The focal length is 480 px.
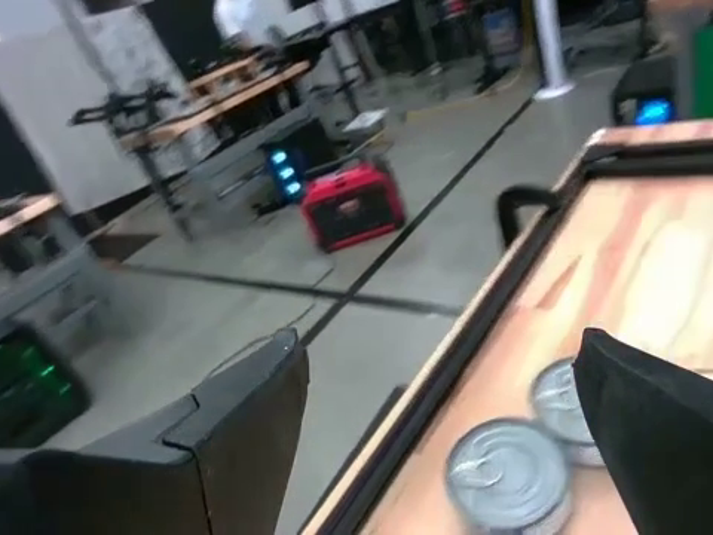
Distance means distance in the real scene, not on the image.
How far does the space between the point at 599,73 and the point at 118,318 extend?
3.957 meters

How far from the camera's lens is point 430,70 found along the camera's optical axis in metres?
5.371

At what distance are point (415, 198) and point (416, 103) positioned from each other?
2177mm

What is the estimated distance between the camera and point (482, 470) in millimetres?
339

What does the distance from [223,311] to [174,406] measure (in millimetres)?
2720

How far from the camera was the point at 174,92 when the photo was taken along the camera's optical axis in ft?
11.003

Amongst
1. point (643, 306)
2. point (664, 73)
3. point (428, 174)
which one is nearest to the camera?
point (643, 306)

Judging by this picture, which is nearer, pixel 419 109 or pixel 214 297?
pixel 214 297

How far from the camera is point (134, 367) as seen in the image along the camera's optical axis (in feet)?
8.321

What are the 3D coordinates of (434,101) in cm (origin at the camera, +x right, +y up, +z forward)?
(77.2, 162.4, 467.8)

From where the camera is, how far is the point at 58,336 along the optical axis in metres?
3.016

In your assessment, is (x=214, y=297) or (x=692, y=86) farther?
(x=214, y=297)

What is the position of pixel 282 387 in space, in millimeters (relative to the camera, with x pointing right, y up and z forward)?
(-13, -21, 87)

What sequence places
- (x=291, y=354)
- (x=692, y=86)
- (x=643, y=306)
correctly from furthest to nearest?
(x=692, y=86) → (x=643, y=306) → (x=291, y=354)

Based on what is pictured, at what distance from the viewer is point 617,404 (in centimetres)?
8.4

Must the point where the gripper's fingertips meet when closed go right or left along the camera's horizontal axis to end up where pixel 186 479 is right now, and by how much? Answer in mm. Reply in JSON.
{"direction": "left", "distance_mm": 39}

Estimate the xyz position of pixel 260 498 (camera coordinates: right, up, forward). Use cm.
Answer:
(-1.5, -3.8, 7.9)

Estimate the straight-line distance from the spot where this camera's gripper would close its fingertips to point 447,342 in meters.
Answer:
0.404

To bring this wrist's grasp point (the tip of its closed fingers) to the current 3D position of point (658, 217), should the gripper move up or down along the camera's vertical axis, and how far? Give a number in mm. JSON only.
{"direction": "up", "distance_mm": 81}

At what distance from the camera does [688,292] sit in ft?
1.457

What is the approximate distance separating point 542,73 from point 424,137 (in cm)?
110.1

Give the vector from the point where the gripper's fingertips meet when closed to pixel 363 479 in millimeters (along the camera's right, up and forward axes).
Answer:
(-13, -154, 286)

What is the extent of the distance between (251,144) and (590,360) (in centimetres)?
361.9

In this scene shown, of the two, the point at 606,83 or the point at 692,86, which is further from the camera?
the point at 606,83

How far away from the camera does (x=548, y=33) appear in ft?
11.513

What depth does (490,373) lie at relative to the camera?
0.457 meters

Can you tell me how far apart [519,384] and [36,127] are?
4.830 meters
